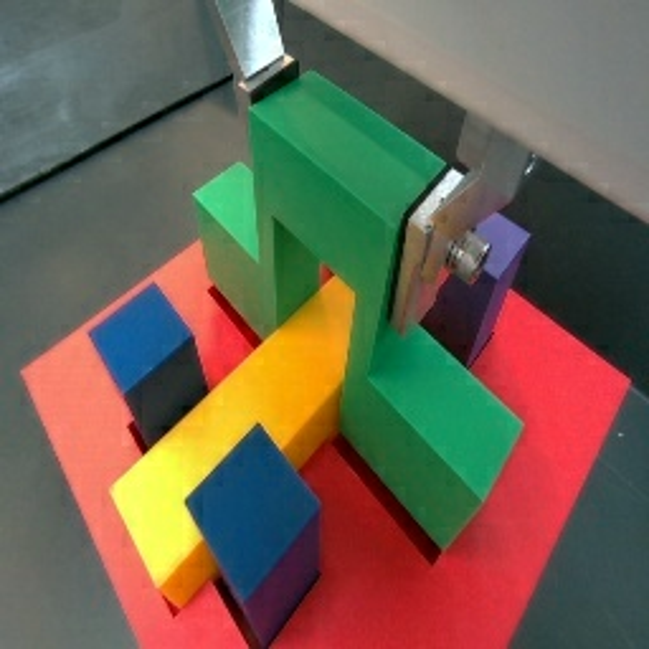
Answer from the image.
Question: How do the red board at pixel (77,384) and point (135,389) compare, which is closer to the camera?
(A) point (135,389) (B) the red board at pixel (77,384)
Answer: (A) point (135,389)

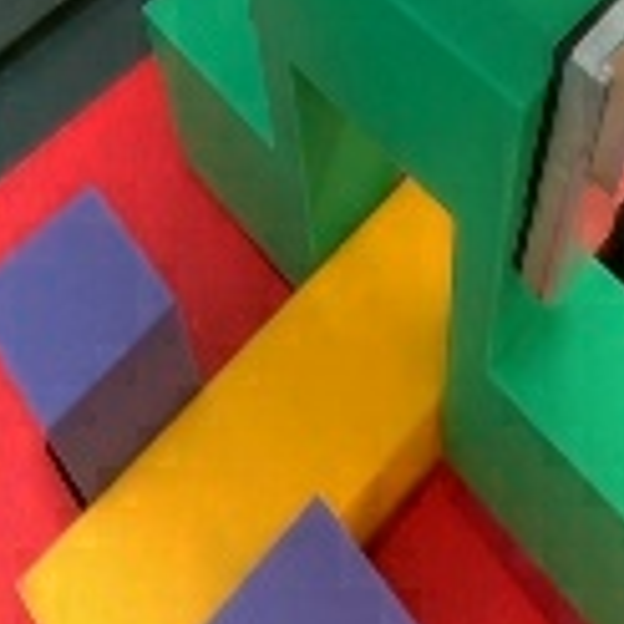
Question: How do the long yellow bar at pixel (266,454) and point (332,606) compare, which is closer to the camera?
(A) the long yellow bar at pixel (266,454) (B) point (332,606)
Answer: (B) point (332,606)

